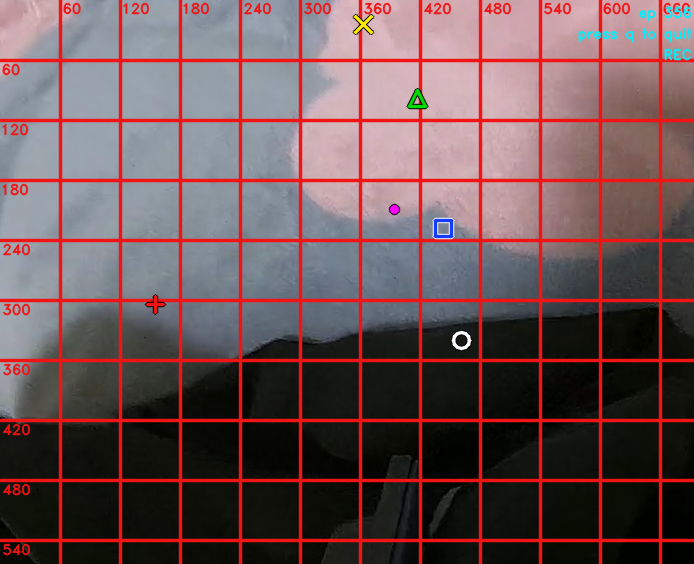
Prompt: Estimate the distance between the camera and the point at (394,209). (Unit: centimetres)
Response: 16.3 cm

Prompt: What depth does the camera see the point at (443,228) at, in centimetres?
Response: 15.3 cm

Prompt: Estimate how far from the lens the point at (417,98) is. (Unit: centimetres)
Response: 16.6 cm

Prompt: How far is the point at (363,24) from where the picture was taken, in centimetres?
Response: 18.4 cm

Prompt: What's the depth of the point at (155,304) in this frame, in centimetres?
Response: 21.8 cm

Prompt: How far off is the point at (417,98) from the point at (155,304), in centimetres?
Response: 12.4 cm

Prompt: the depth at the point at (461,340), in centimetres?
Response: 14.1 cm

